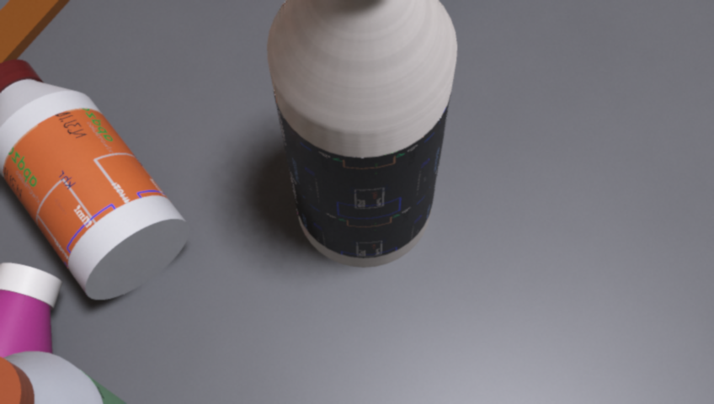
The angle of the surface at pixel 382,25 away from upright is 27°.
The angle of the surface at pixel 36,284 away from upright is 52°.
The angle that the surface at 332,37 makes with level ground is 63°.
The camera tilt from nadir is 22°.
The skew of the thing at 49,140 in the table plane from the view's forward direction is 37°.
